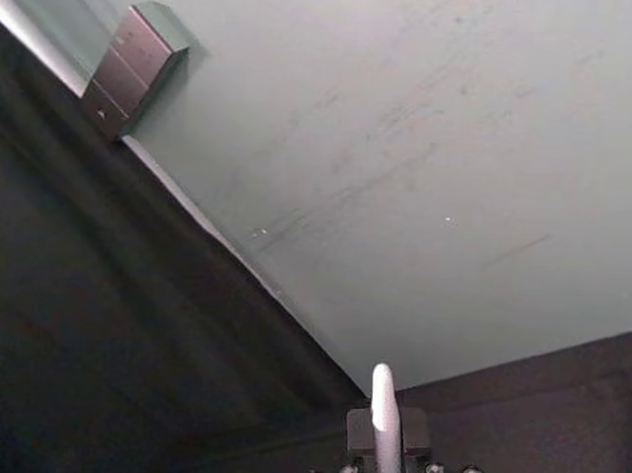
please estimate depth for the surface at (x=601, y=171)
I need it in cm. Round it. 62
checking depth order, the white handle at (x=381, y=434) or the surface at (x=10, y=472) nearer the camera? white handle at (x=381, y=434)
Next, the distance between the surface at (x=462, y=122) and the white handle at (x=381, y=434). I need it in cm. Round it. 58
Using depth, how far is the surface at (x=450, y=436) from the surface at (x=620, y=221) in cm? Round it. 39
Any idea how far the surface at (x=233, y=247) is from the surface at (x=601, y=171) in cm? Round it. 66
Depth to the surface at (x=620, y=221), please. I need it in cm. Round it. 64
Compute the norm of the vector from the surface at (x=10, y=472) to the surface at (x=2, y=162). I need it in cm. Round it. 50
The surface at (x=233, y=247): less than 300 centimeters from camera? Yes.
